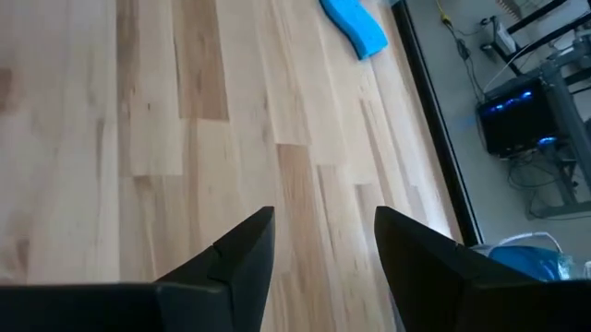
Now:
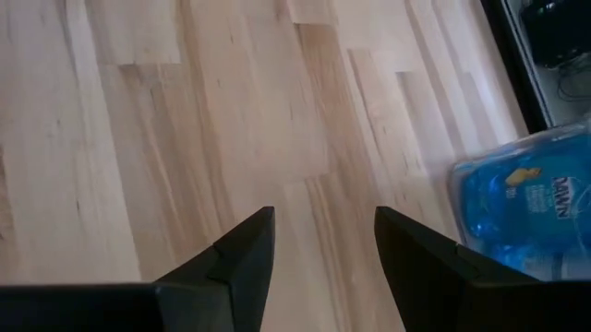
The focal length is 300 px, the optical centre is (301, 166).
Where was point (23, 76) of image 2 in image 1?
[60, 184]
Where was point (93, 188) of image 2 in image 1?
[96, 280]
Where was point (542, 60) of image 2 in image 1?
[496, 150]
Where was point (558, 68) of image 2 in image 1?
[508, 159]
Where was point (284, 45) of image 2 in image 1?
[266, 161]
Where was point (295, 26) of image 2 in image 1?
[277, 146]
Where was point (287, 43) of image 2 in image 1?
[268, 160]
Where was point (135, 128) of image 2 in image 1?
[138, 229]
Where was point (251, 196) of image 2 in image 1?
hidden
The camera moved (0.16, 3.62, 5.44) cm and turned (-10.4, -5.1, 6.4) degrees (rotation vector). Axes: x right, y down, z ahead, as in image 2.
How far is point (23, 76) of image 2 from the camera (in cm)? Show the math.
Same point in image 1: (60, 184)
Lens distortion: small
With the camera's turn undone = (60, 184) rotated by (10.4, 5.1, -6.4) degrees = (102, 154)
Parallax in x = 102 - 23 = 79 px
Pixels from centre = 102 - 301 = -199 px
Depth = (focal length · move right - pixels from centre · move ahead) / parallax = (300 · 0.16 - (-199) · 5.44) / 79 = (48 - (-1082.56)) / 79 = 1130.56 / 79 = 14.3 cm
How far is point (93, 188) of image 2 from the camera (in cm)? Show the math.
Same point in image 1: (96, 280)
Lens distortion: small
With the camera's turn undone = (96, 280) rotated by (10.4, 5.1, -6.4) degrees = (152, 235)
Parallax in x = 152 - 93 = 59 px
Pixels from centre = 152 - 301 = -149 px
Depth = (focal length · move right - pixels from centre · move ahead) / parallax = (300 · 0.16 - (-149) · 5.44) / 59 = (48 - (-810.56)) / 59 = 858.56 / 59 = 14.6 cm
